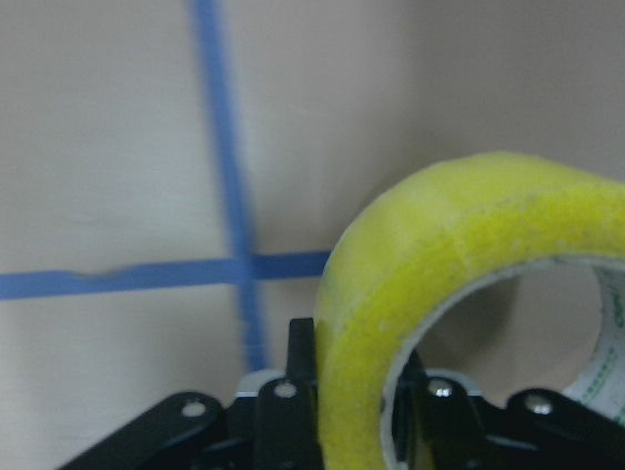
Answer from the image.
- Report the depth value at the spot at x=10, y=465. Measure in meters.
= 0.208
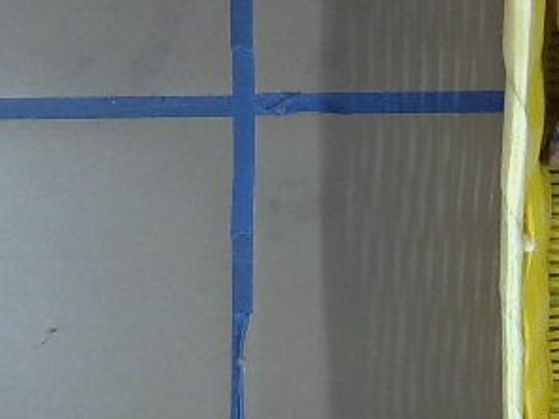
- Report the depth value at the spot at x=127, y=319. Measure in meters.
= 0.422
